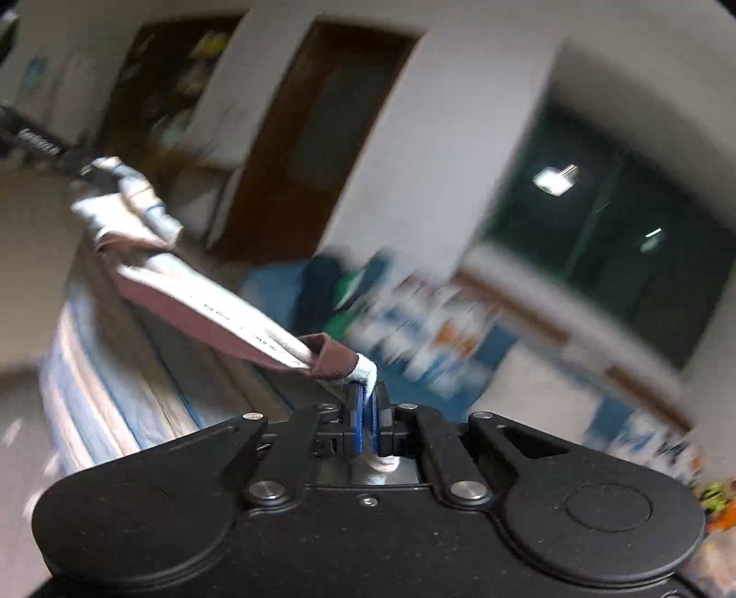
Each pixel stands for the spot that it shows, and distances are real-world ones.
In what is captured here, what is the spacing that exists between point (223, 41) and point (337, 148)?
5.529ft

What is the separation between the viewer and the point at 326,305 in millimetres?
1300

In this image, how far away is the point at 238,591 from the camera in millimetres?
32

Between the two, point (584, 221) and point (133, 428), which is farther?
point (584, 221)

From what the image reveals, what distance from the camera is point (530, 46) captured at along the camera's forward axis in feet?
4.598

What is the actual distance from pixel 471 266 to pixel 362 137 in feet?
3.406

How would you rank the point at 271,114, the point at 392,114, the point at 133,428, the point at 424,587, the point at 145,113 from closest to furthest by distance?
the point at 424,587 < the point at 133,428 < the point at 392,114 < the point at 271,114 < the point at 145,113

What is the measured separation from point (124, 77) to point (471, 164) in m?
4.178

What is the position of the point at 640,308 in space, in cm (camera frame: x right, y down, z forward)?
(203.4, 0.6, 197.0)

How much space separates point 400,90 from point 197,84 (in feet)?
6.832

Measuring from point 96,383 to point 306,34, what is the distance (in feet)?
8.540

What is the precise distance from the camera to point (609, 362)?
164.1cm

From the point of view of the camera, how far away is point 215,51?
87.53 inches

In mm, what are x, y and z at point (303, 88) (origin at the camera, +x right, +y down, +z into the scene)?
(-453, -1578, 2083)

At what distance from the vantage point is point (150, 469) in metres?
0.054

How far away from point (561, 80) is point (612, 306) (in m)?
1.683

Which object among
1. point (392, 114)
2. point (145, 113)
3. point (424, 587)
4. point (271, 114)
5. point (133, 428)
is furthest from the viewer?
point (145, 113)

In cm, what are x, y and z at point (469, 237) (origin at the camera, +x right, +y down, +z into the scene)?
(54.7, -37.7, 176.2)

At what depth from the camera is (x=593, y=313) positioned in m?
2.101

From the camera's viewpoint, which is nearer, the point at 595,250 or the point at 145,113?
the point at 595,250

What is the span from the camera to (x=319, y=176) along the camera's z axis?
7.368 feet

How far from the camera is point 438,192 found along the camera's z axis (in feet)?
5.828

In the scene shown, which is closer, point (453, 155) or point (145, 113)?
point (453, 155)
